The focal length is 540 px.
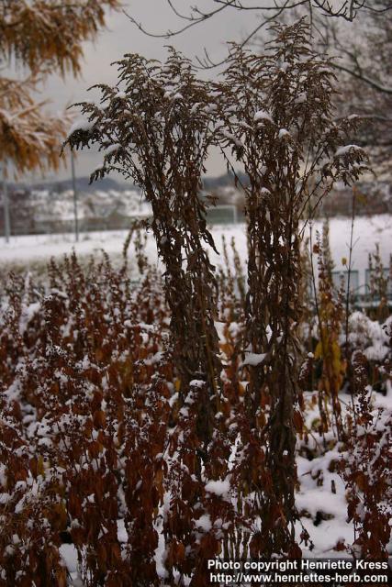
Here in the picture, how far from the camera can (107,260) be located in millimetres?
5402

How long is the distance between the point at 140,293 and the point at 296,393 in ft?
10.8

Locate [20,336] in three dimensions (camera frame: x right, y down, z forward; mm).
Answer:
(-1430, 348, 4418)

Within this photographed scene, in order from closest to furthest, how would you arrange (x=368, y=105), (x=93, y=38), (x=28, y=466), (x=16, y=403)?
(x=28, y=466)
(x=16, y=403)
(x=93, y=38)
(x=368, y=105)

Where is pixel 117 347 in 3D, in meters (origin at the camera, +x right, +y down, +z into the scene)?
(-0.63, 0.43, 4.36)

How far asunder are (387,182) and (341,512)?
34.1 feet

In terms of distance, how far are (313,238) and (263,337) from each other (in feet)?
39.4

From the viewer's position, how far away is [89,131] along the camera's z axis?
7.70 ft

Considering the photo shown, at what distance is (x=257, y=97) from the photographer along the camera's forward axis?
226cm

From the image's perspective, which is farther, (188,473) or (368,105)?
(368,105)

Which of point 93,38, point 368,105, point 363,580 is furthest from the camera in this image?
point 368,105

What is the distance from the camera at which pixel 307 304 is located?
550 cm

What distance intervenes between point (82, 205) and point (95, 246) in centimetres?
5253

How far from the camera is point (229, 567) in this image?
2.23 m

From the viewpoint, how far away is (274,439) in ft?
7.57

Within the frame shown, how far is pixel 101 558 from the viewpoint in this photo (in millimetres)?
2172

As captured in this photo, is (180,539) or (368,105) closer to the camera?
(180,539)

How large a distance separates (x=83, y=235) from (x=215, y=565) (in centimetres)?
2818

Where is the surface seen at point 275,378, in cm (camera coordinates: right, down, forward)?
(33, 35, 225)

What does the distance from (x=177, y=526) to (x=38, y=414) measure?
1815 mm

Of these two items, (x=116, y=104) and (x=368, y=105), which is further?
(x=368, y=105)

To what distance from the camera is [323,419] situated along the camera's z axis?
11.9 feet

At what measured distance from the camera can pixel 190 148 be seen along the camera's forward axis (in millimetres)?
2459
